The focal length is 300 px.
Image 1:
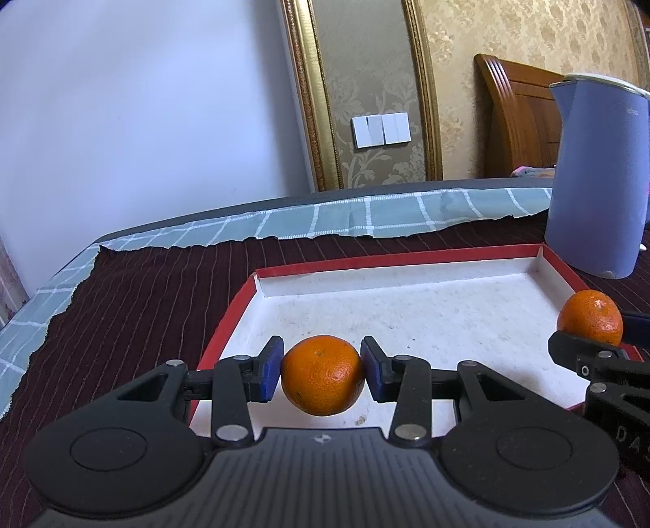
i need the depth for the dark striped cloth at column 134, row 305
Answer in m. 0.357 m
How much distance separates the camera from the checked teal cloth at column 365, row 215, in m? 0.489 m
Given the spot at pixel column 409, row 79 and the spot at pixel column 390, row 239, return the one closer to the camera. the spot at pixel column 390, row 239
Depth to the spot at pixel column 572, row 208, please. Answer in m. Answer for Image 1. 0.264 m
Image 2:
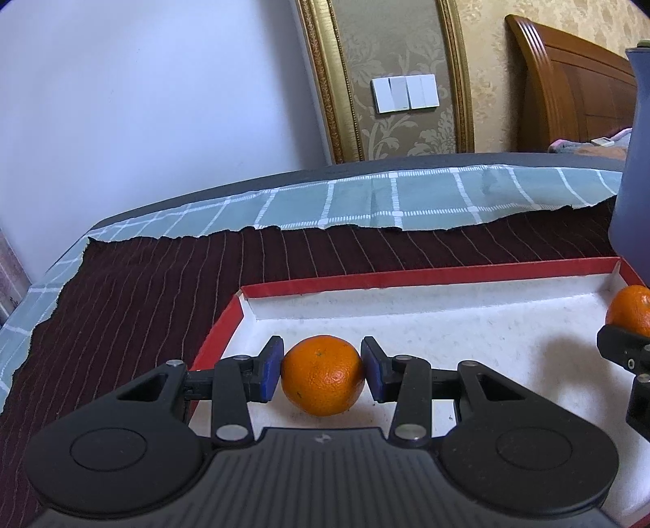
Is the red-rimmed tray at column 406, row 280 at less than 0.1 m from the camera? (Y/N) N
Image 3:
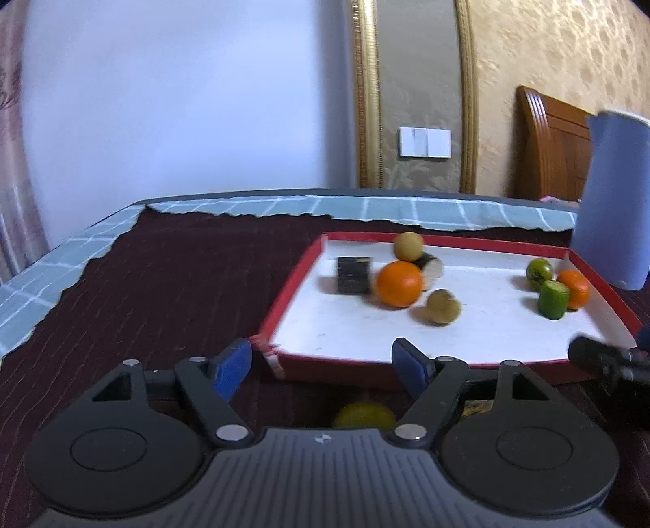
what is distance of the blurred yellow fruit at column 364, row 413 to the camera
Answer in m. 0.149 m
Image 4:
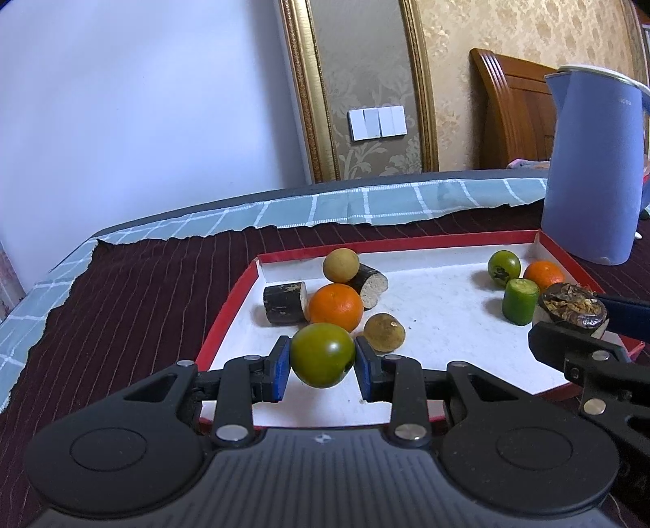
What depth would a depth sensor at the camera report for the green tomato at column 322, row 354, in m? 0.134 m
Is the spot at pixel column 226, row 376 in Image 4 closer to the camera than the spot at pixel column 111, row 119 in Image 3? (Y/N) Y
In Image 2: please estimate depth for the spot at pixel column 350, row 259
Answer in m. 0.285 m
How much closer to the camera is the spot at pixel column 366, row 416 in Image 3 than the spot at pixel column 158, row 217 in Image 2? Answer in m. 0.381 m
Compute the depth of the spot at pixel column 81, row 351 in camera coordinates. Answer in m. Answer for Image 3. 0.219 m
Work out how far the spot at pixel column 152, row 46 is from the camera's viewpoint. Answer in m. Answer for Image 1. 0.617 m
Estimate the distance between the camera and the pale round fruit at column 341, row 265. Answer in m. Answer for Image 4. 0.246 m
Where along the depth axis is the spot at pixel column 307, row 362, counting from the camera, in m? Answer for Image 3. 0.179 m
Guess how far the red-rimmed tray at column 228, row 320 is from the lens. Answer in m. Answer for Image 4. 0.243 m
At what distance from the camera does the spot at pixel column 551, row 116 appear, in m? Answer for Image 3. 0.790 m
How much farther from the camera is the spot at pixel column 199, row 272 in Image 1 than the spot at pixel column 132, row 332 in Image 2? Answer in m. 0.135 m
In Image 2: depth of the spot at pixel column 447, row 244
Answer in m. 0.271 m
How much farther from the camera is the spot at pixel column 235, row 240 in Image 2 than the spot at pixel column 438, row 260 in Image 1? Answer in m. 0.068 m
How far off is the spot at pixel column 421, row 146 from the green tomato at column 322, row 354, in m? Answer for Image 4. 0.898 m
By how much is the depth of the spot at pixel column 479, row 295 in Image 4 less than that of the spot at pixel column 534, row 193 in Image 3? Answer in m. 0.621 m
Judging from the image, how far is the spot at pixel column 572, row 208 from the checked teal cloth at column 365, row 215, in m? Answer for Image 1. 0.318 m
